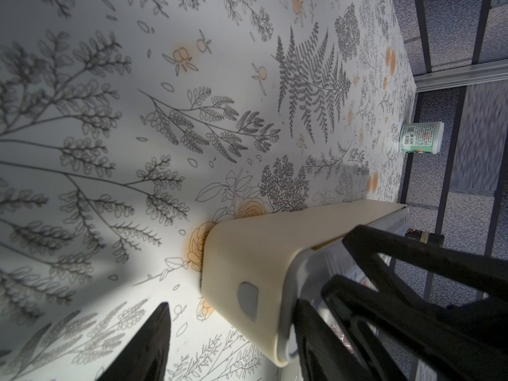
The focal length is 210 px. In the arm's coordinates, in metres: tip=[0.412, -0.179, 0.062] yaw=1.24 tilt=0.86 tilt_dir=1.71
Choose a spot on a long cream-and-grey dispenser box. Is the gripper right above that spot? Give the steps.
Long cream-and-grey dispenser box: at (252, 264)
Spot straight below the gripper: (181, 277)
Offset right in the image ≈ 0.012 m
Offset up in the image ≈ 0.017 m
Image right, in the arm's axes = (cos(yaw), sin(yaw)) = (cos(1.24), sin(1.24)) = (0.325, 0.946)
Image up, in the arm's axes = (-sin(yaw), cos(yaw)) = (-0.946, 0.325)
Move = offset right × image right + offset up × image up = 0.012 × (0.325, 0.946) + 0.017 × (-0.946, 0.325) = (-0.012, 0.017) m
Goal = tip + move = (0.412, -0.179) + (-0.012, 0.017) = (0.400, -0.162) m
Distance to move = √((-0.012)² + 0.017²) = 0.021 m
Lined up (within 0.02 m)? 0.021 ≥ 0.02, so no
